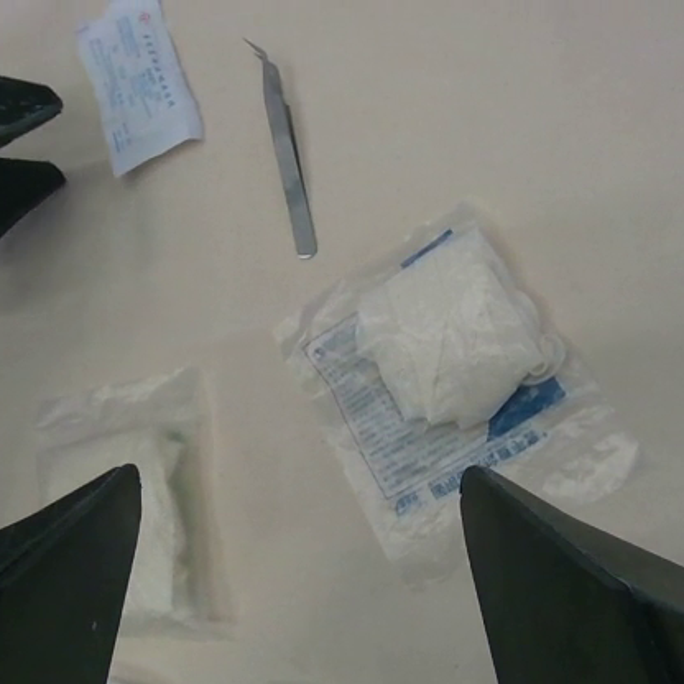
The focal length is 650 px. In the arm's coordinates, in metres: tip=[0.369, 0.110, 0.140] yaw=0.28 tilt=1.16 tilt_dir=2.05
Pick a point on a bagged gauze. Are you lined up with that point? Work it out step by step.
Bagged gauze: pixel (158, 535)
Spot straight below the gripper: (431, 517)
Error right in the image: about -0.116 m
Error up in the image: about -0.006 m
Image right, in the arm's axes = (cos(yaw), sin(yaw)) = (cos(0.28), sin(0.28)) = (0.961, 0.276)
Image up, in the arm's axes = (-sin(yaw), cos(yaw)) = (-0.276, 0.961)
Move = error right * image right + error up * image up = -0.116 * (0.961, 0.276) + (-0.006) * (-0.276, 0.961) = (-0.110, -0.038) m
Goal = tip + move = (0.369, 0.110) + (-0.110, -0.038) = (0.259, 0.072) m
Distance to move = sqrt((-0.110)^2 + (-0.038)^2) = 0.116 m
Lined up (within 0.02 m)? 0.116 >= 0.02, so no
